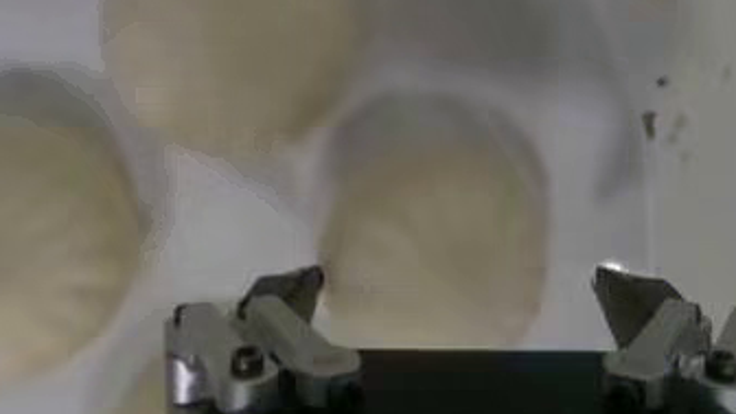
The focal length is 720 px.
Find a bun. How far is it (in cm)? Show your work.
Location: (437, 217)
Endpoints: (320, 246), (544, 246)
Size in pixels = 544 - 320 = 224 px
Real size: about 8.1 cm
Distance from the camera = focal length * real size / size in pixels = 720 * 8.1 / 224 = 26.0 cm
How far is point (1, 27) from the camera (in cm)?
22.4
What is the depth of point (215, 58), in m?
0.236
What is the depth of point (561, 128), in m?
0.266
